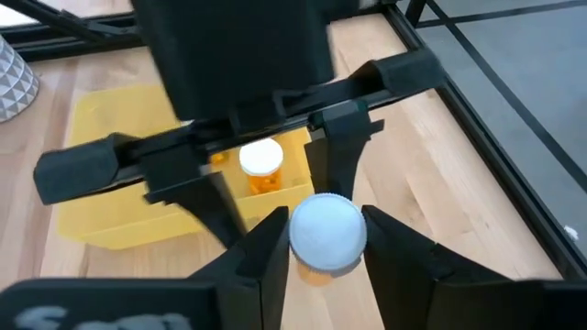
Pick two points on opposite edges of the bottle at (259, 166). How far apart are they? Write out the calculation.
Physical size ≈ 4.0 cm
Opposite edges: (244, 171), (282, 161)
Size in pixels = √((282 − 244)² + (171 − 161)²) = 39 px
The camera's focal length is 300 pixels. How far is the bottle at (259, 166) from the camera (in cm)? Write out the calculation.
Depth = focal length × physical size ÷ size in pixels = 300 × 4.0 ÷ 39 = 30.8 cm
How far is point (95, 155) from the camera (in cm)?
11.6
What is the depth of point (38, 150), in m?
0.382
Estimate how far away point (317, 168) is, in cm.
16.0
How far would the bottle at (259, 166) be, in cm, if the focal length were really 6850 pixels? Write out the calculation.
Depth = focal length × physical size ÷ size in pixels = 6850 × 4.0 ÷ 39 = 702.6 cm
